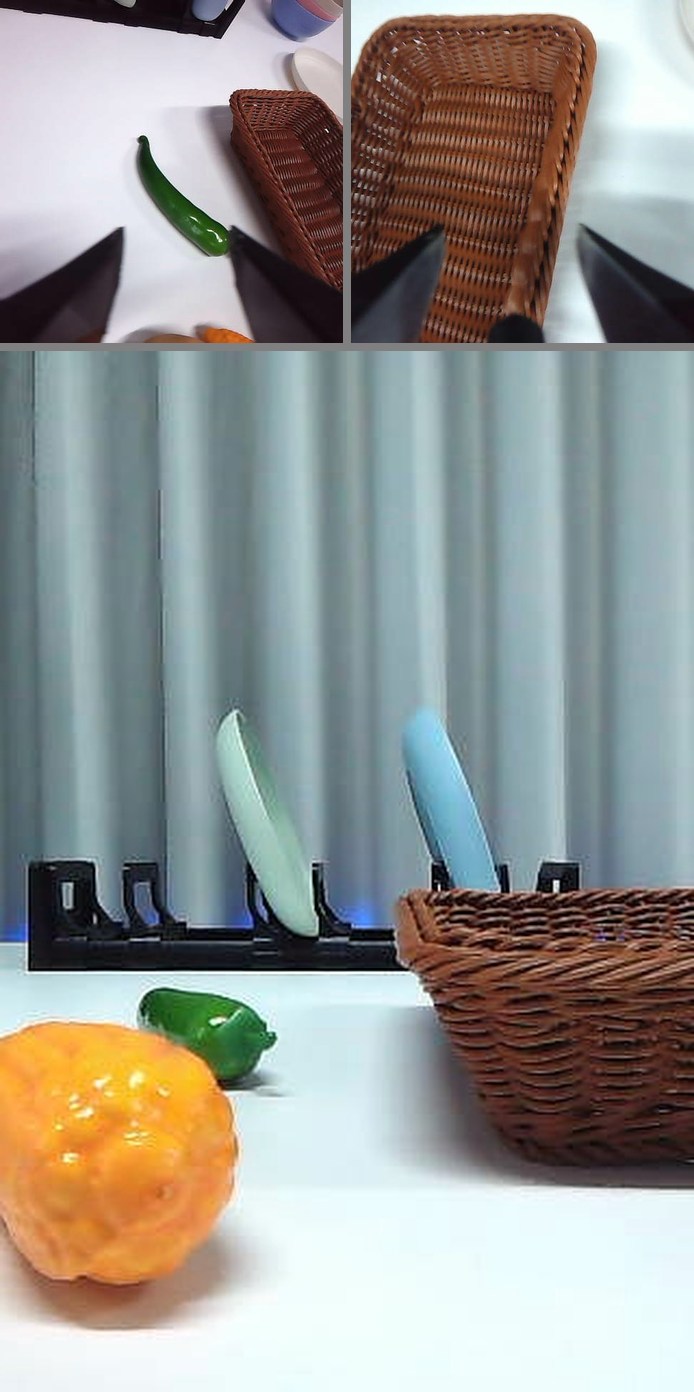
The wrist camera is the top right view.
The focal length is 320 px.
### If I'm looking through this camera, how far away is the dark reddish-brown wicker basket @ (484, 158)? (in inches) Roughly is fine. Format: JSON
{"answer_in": 11}

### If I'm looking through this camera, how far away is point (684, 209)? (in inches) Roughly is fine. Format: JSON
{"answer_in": 9}

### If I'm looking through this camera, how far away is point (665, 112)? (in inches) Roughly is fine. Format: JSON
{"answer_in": 10}

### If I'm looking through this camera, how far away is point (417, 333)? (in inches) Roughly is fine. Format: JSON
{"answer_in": 4}

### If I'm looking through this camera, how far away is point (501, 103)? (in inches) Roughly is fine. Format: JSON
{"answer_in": 11}

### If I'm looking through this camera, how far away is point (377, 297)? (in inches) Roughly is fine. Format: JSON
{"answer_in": 3}

